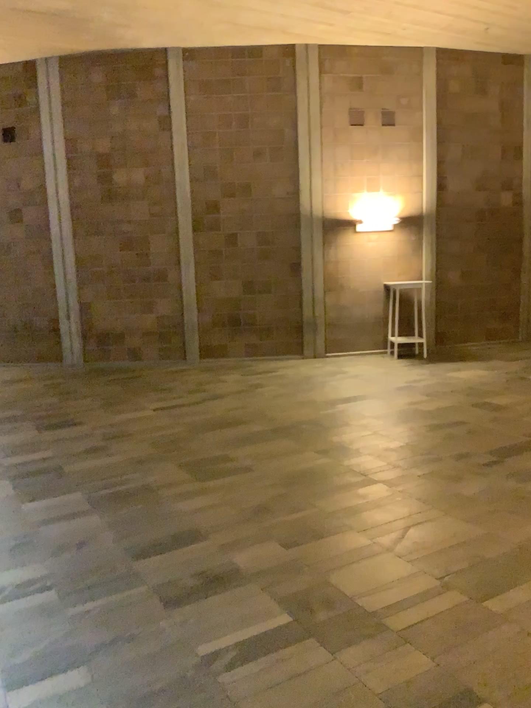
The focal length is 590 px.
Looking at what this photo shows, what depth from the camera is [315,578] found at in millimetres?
2900

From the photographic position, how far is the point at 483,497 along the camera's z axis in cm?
377

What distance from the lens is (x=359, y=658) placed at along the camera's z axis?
232 centimetres

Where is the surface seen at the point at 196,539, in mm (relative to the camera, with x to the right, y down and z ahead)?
(-385, 1095, 3350)

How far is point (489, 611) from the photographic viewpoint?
8.48ft

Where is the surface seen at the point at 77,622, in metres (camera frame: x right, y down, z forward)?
(-0.83, 1.23, 2.62)

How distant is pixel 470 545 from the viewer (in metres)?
3.19

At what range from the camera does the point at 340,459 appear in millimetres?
4613

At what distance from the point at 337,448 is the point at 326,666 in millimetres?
2649

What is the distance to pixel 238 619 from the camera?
259 centimetres

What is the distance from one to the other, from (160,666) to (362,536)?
1.40 m

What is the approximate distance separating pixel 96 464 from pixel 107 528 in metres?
1.19

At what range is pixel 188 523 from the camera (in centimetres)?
357

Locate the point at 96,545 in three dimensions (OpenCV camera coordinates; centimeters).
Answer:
(-95, 112, 334)

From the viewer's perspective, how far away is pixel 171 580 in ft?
9.61
